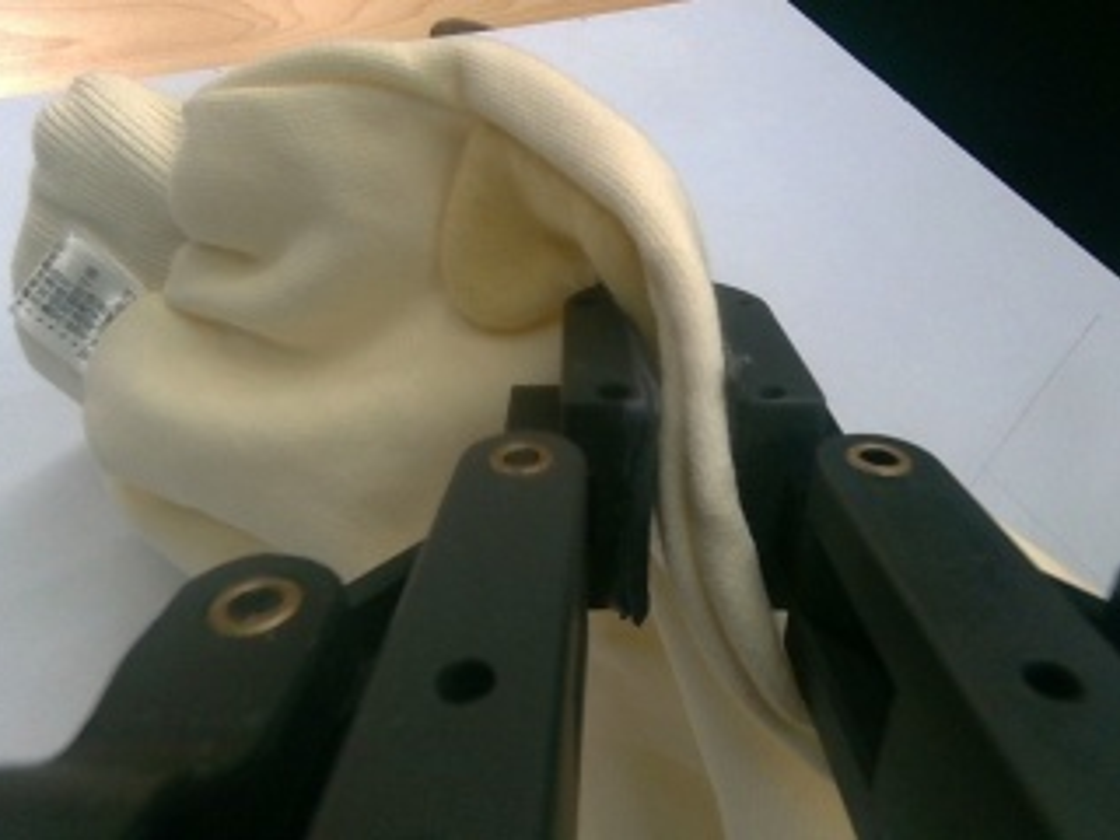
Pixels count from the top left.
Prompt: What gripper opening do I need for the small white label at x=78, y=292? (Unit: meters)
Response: Just about 0.015 m.

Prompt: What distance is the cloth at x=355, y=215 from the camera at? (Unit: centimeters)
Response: The camera is 11.4 cm from the cloth at x=355, y=215.

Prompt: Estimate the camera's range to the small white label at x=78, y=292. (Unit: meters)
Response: Depth: 0.128 m.

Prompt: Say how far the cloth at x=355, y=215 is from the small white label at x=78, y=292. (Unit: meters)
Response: It's about 0.054 m.

